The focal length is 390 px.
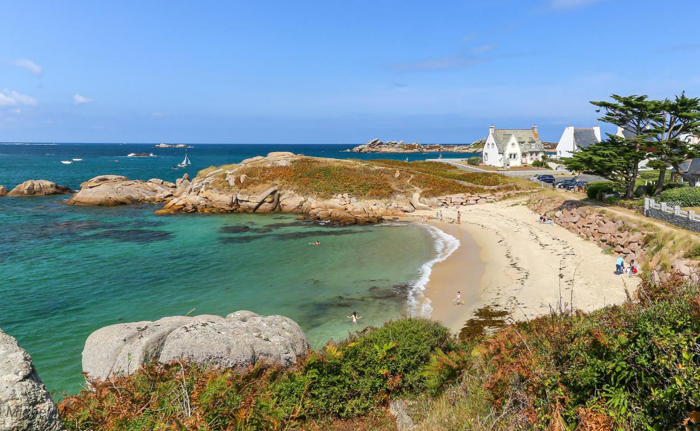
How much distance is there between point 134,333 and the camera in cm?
1180

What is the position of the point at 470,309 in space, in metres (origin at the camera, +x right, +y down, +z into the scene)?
(6.19, 4.81, 20.11)

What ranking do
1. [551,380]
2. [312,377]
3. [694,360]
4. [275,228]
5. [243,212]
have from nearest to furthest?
1. [694,360]
2. [551,380]
3. [312,377]
4. [275,228]
5. [243,212]

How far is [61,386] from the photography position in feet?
45.2

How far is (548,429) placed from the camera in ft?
19.5

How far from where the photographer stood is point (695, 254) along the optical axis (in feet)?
64.0

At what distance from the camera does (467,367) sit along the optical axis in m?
9.96

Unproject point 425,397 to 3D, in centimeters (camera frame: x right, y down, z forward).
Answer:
(178, 430, 929)

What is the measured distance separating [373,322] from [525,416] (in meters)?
13.0

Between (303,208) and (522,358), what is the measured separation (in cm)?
4418

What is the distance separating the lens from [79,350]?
16.5m

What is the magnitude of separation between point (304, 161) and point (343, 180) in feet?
33.4

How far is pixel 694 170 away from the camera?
3606 cm

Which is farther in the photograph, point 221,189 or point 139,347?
point 221,189

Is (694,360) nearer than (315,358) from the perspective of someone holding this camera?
Yes

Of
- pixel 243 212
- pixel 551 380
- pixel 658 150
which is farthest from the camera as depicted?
pixel 243 212

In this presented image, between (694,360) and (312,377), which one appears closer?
(694,360)

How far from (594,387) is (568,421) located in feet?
2.18

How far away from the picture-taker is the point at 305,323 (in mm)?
19203

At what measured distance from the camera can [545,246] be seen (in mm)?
30125

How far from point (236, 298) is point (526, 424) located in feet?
59.9

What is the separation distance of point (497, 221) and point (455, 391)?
34980mm

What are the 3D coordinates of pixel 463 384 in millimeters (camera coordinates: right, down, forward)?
(2573, 3814, 8875)
